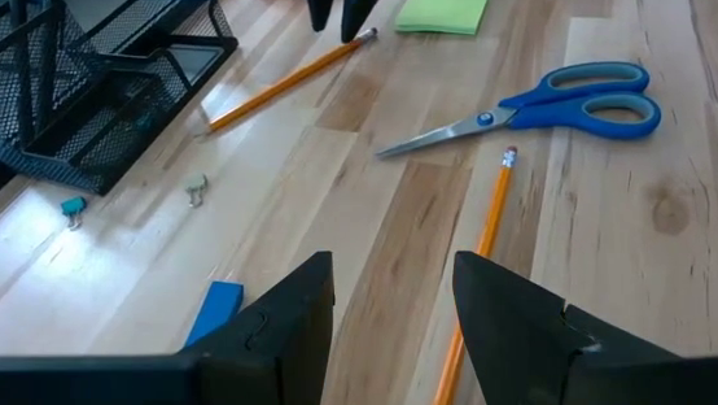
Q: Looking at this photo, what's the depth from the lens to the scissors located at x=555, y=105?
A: It's about 280 mm away.
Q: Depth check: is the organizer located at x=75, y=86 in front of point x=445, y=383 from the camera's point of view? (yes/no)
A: no
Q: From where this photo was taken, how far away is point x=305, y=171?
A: Close to 299 mm.
